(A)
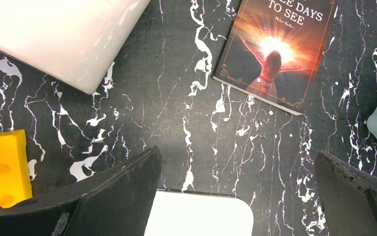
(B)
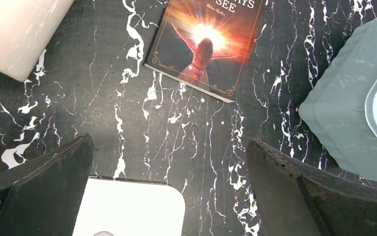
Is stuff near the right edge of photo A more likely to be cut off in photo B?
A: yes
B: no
B
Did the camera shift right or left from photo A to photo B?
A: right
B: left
A
